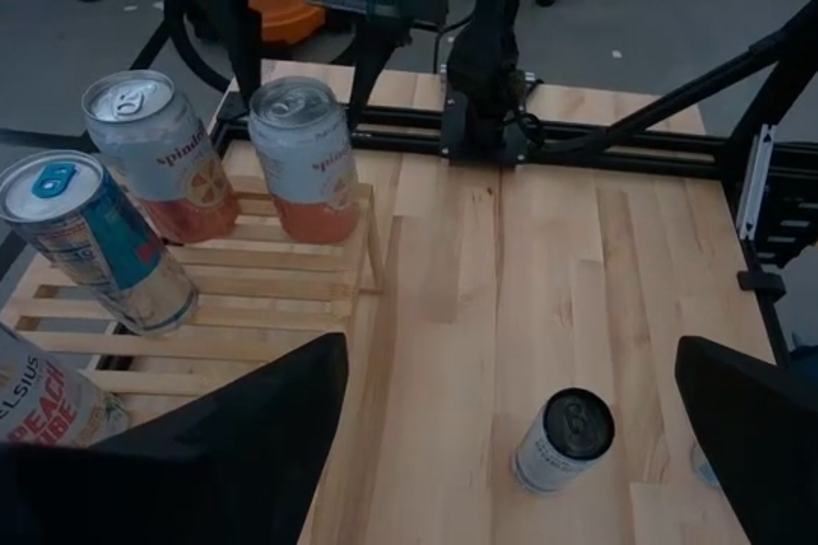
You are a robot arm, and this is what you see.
1. Moving sideways at a steady speed, the lid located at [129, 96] would exit the picture quickest by heading which way, right or left?
left
2. If a marble started at the lid and rolled straight toward the left edge of the photo, would it cross the photo's centre line?
no
